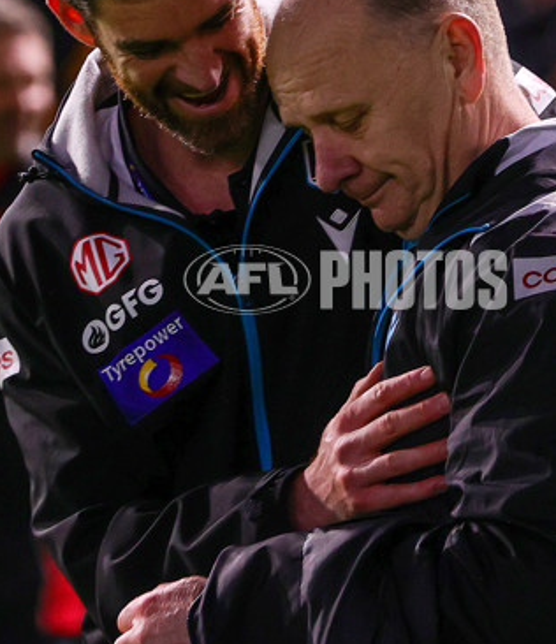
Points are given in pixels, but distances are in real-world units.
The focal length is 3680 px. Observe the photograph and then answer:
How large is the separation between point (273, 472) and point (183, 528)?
0.42 feet

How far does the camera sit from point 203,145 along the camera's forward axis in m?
4.82

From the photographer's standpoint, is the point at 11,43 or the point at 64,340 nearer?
the point at 64,340

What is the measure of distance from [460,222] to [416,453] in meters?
0.27

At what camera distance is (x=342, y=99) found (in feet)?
13.6

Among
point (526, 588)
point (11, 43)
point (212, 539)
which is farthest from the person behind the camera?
point (11, 43)

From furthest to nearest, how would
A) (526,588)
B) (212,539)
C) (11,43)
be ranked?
(11,43) → (212,539) → (526,588)

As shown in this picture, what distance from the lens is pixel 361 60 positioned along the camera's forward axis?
4.13m

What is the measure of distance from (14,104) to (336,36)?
13.9ft

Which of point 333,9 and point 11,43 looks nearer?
point 333,9

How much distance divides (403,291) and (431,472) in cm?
21

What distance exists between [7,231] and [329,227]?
47 cm

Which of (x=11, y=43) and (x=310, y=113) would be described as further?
(x=11, y=43)

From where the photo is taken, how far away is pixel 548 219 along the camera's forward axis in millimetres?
3873

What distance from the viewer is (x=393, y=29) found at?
4128 mm

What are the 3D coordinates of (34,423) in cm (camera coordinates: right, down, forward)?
(-32, 13, 487)

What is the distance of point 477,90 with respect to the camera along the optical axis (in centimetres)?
422

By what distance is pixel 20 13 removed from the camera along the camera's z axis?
8552 mm

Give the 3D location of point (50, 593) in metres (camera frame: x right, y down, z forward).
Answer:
(-0.50, 0.60, 8.10)

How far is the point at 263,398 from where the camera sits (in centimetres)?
474

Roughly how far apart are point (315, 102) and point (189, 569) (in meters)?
0.57

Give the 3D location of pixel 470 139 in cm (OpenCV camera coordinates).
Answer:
(22, -21, 422)

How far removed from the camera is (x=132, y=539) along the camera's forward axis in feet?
14.7
